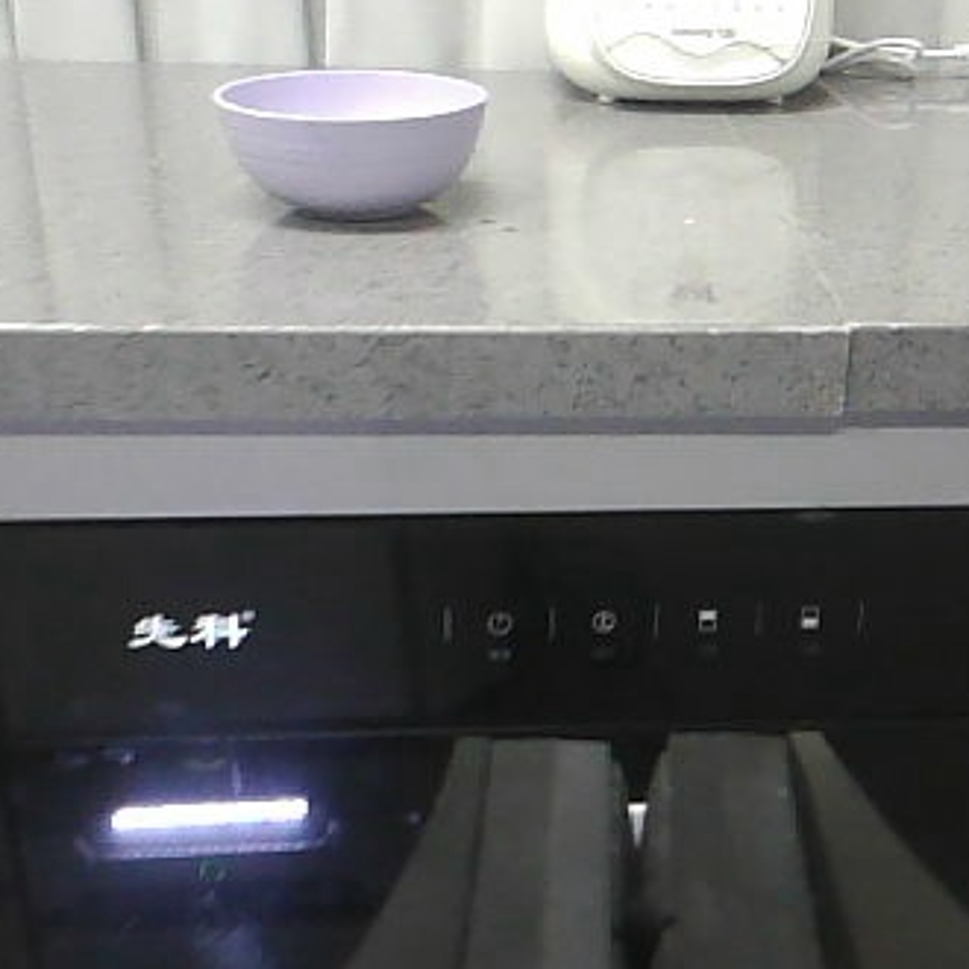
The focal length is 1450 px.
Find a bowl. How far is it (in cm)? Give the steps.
Position in the image: (353, 145)
Opposite edges: (233, 145), (474, 145)
Apparent size = 474 - 233 = 241 px
Real size ≈ 11.6 cm
Distance from the camera = focal length × real size / apparent size = 1450 × 11.6 / 241 = 69.8 cm
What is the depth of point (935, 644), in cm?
68.1
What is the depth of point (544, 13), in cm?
116.0
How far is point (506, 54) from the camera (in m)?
1.178
